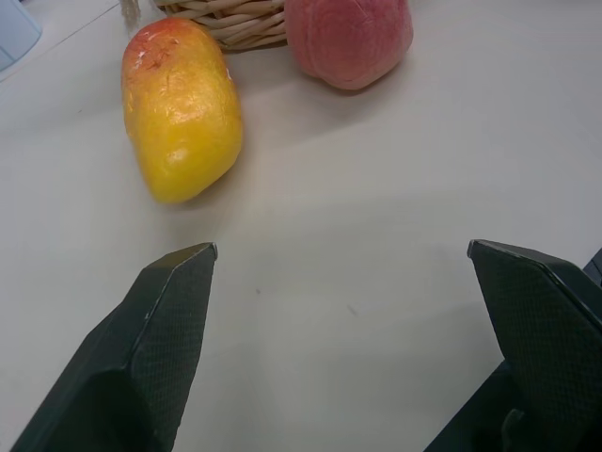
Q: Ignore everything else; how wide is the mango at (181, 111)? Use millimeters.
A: That'd be about 52 millimeters.
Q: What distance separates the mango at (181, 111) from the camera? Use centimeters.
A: Approximately 15.1 centimeters.
